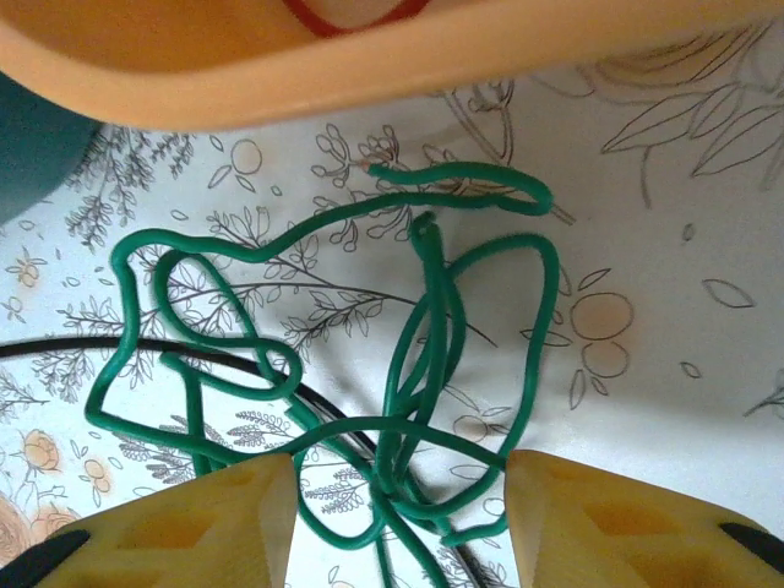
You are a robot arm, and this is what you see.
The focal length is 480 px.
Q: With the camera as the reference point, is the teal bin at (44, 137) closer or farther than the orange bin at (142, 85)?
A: farther
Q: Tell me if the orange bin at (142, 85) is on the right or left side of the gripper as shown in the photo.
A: left
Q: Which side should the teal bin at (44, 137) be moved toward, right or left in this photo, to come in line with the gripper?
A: right
